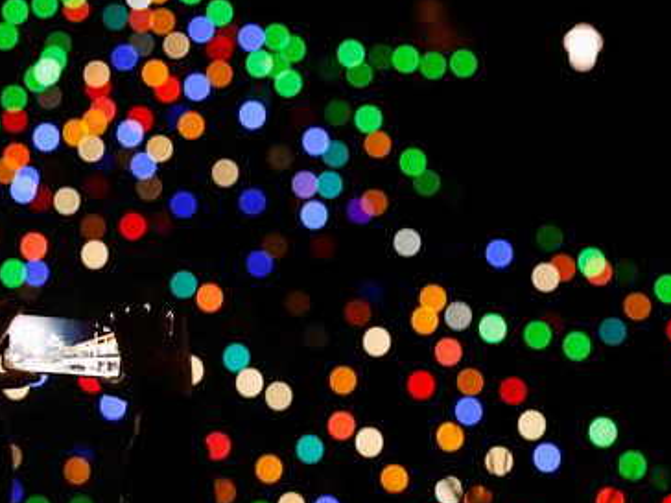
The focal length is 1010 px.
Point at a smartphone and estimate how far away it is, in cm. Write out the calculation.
Pixel: (61, 347)
Edge pixels: (8, 341), (118, 352)
Size in the image = √((118 - 8)² + (352 - 341)²) = 111 px
True size ≈ 12.5 cm
Distance from the camera = focal length × true size / size in the image = 1010 × 12.5 / 111 = 113.7 cm
